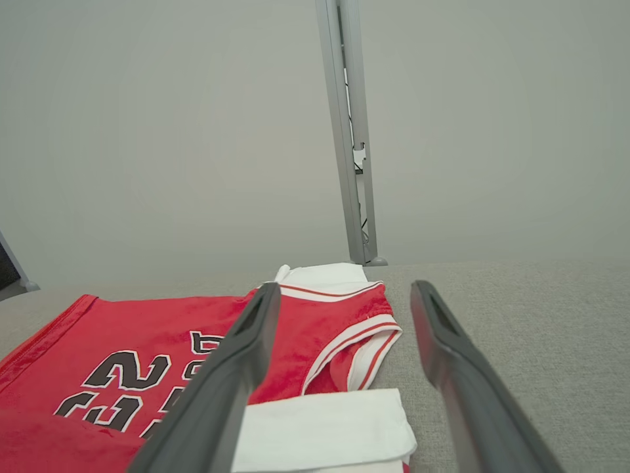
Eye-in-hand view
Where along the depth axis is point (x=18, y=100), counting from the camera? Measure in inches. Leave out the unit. 30.9
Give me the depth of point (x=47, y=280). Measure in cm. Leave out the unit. 98.4
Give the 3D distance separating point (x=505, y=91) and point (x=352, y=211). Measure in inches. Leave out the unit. 14.5
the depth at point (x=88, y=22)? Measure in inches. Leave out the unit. 27.2
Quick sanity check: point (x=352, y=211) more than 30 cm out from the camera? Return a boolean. true
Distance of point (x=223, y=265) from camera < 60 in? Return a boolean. true
